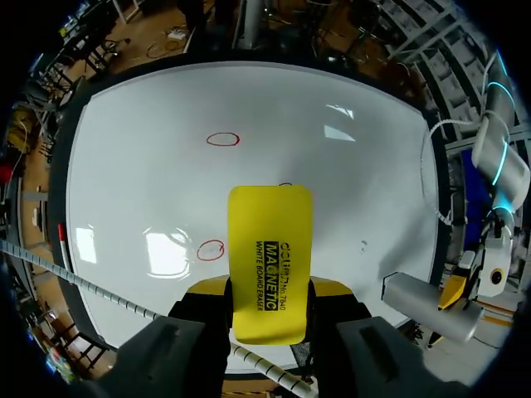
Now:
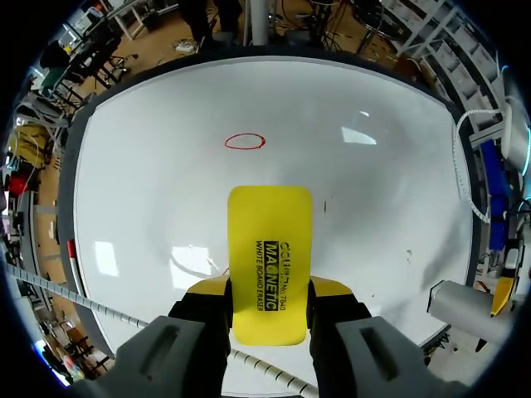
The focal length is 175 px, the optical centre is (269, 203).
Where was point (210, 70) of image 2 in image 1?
[199, 69]
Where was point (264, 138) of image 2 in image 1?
[239, 137]
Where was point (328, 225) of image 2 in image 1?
hidden
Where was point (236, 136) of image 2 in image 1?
[217, 134]
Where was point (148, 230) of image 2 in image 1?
[136, 216]
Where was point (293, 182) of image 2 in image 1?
[264, 177]
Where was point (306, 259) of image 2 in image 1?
moved
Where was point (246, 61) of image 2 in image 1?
[232, 63]
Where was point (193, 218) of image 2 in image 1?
[176, 206]
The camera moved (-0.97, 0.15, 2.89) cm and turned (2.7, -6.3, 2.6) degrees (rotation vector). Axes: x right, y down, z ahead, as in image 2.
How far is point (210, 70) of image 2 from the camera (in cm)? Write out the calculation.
Match in image 1: (199, 69)
Lens distortion: too large to triangulate
Depth by eye: about 20.1 cm
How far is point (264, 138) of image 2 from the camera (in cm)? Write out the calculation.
Match in image 1: (239, 137)
Lens distortion: small
Corrected for the turn = (239, 137) rotated by (-2.7, 6.3, -2.6) degrees = (256, 148)
Disparity in y = 148 - 138 = 10 px
Pixels from centre = 148 - 203 = -55 px
Depth = (focal length * move down - pixels from centre * move ahead) / disparity = (175 * 0.15 - (-55) * 2.89) / 10 = (26.25 - (-158.95)) / 10 = 185.2 / 10 = 18.5 cm
